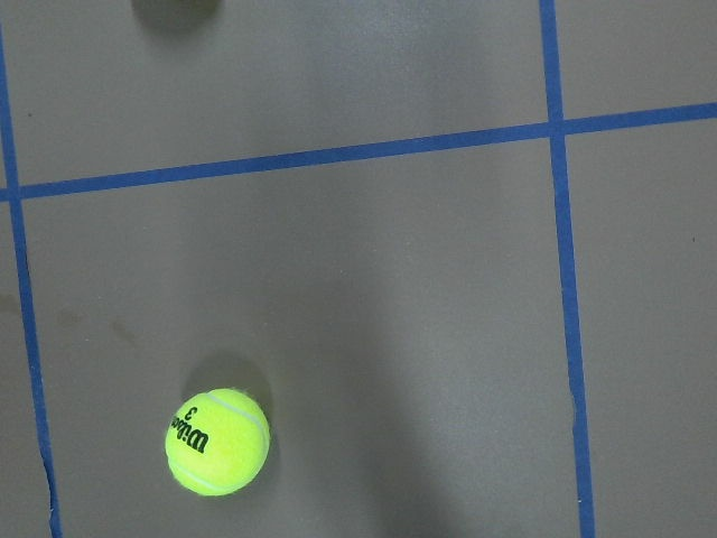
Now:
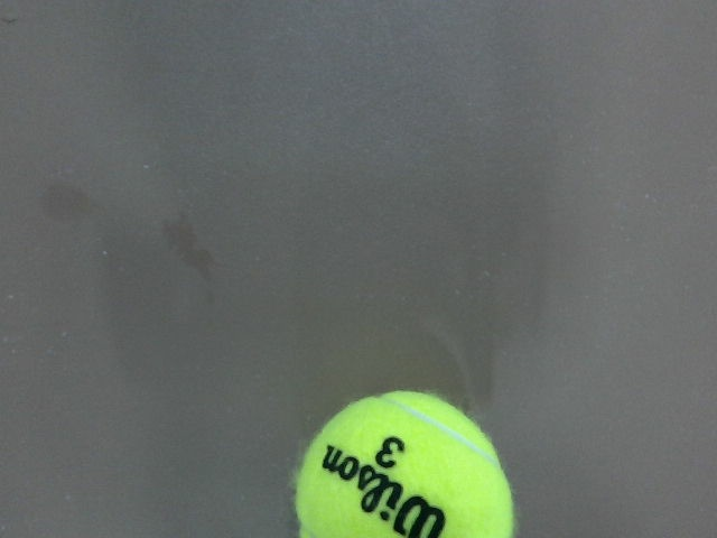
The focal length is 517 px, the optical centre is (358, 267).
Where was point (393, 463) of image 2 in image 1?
[190, 417]
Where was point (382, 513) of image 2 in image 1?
[183, 438]
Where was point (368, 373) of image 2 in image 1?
[218, 382]
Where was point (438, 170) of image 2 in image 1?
[232, 274]
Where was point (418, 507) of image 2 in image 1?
[196, 433]
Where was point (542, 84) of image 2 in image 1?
[275, 222]
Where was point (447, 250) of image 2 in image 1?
[245, 313]
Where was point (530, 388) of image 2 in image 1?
[304, 379]
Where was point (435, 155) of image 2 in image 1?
[229, 267]
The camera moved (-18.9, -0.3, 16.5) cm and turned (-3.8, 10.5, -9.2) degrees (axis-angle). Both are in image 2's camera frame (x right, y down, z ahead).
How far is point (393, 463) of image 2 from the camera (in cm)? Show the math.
Same point in image 1: (190, 417)
Lens distortion: small
Corrected for the turn = (190, 417) rotated by (3.8, -10.5, 9.2) degrees = (60, 353)
Parallax in x = 60 - 393 = -333 px
Pixels from centre = 60 - 358 = -298 px
Depth = (focal length × move right - pixels from centre × move ahead) / parallax = (517 × (-18.9) - (-298) × 16.5) / (-333) = (-9771.3 - (-4917)) / (-333) = -4854.3 / (-333) = 14.6 cm
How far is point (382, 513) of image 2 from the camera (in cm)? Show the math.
Same point in image 1: (183, 438)
Lens distortion: small
Corrected for the turn = (183, 438) rotated by (3.8, -10.5, 9.2) degrees = (49, 374)
Parallax in x = 49 - 382 = -333 px
Pixels from centre = 49 - 358 = -309 px
Depth = (focal length × move right - pixels from centre × move ahead) / parallax = (517 × (-18.9) - (-309) × 16.5) / (-333) = (-9771.3 - (-5098.5)) / (-333) = -4672.8 / (-333) = 14.0 cm
